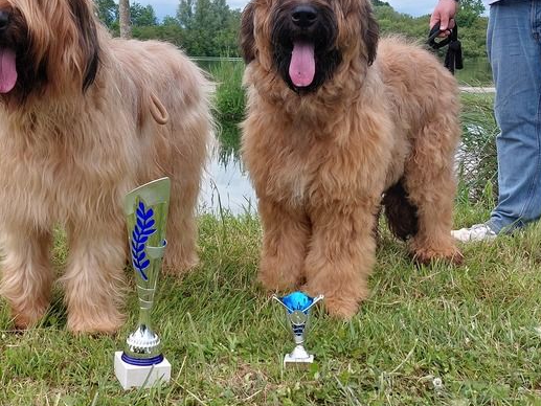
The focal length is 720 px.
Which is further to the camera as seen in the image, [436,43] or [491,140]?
[491,140]

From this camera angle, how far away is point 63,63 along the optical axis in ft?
9.84

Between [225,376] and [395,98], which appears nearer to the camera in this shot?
[225,376]

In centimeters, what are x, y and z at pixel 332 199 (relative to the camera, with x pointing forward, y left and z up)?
(382, -32, 2)

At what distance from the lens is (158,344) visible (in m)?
2.93

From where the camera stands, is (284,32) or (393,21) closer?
(284,32)

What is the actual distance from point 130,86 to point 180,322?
1.21 m

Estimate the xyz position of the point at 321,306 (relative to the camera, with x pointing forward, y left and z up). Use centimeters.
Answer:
(388, -26, -54)

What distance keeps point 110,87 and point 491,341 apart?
212 cm

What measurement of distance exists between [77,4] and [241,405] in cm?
179

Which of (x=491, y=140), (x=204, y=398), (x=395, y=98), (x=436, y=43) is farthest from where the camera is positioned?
(x=491, y=140)

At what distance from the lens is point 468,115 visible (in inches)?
350

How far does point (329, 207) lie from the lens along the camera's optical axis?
387 centimetres

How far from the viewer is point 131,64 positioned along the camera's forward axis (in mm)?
3769

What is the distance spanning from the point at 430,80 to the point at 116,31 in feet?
37.1

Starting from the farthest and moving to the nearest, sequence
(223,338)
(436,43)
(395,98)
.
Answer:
1. (436,43)
2. (395,98)
3. (223,338)

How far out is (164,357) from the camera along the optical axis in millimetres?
3139

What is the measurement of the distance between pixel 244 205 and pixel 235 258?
217cm

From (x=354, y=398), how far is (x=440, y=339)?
2.44 ft

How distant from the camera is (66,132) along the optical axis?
321 centimetres

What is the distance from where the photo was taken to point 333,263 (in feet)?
12.9

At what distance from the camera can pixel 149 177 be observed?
3882 millimetres

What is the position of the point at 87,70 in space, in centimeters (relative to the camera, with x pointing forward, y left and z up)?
(310, 81, 58)
